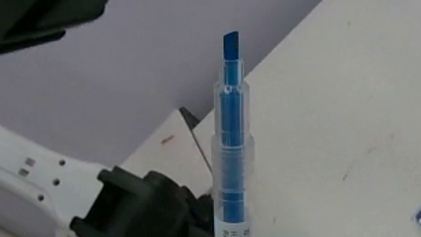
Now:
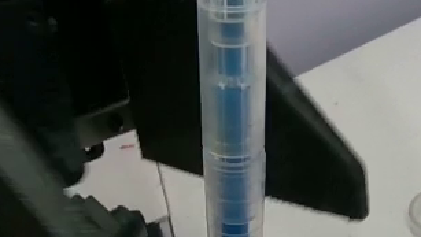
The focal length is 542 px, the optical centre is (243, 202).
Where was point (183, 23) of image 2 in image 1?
out of view
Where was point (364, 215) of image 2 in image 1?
moved
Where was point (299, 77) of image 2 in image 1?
[310, 14]
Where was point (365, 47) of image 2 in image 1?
out of view
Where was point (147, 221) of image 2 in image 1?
[197, 195]
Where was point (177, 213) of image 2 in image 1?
hidden
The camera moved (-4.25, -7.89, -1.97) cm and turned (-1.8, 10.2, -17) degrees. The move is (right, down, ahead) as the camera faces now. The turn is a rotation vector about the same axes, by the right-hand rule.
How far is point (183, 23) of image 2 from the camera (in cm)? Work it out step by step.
In image 1: out of view, so can't triangulate
Depth by eye ≈ 12.4 cm
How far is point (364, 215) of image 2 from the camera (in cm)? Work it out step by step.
In image 1: it moved, so can't triangulate
Depth by eye ≈ 11.0 cm
